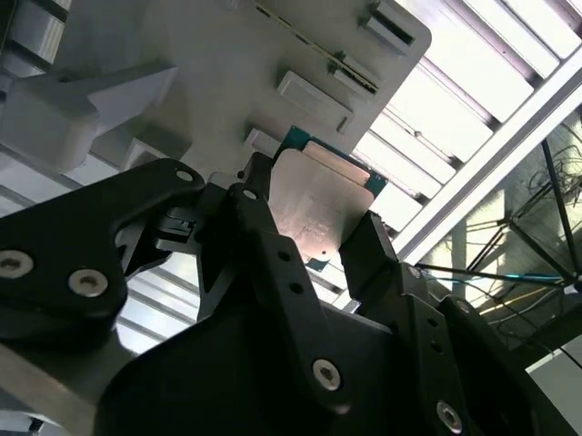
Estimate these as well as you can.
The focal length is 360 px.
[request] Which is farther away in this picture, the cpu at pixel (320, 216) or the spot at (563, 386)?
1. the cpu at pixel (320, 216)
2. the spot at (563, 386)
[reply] 2
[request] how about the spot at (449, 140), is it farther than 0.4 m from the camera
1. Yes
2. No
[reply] 2
